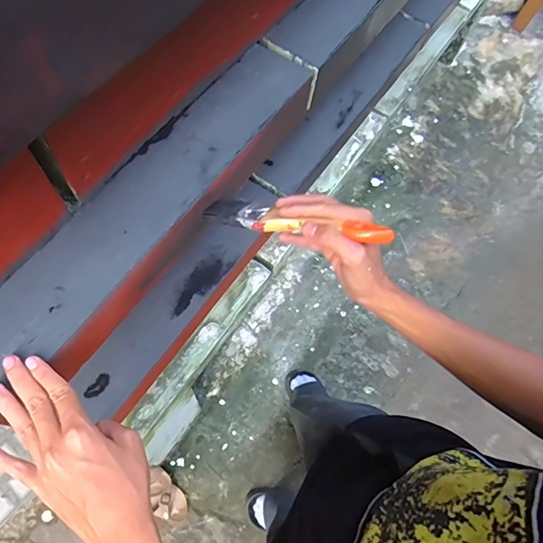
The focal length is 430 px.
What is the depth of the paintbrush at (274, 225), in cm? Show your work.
Edges: (205, 209), (393, 240)
Real size parallel to the image plane ≈ 20.3 cm
Size in pixels = √((393 − 205)² + (240 − 209)²) = 191 px
Depth = focal length × real size ÷ size in pixels = 430 × 20.3 ÷ 191 = 45.7 cm
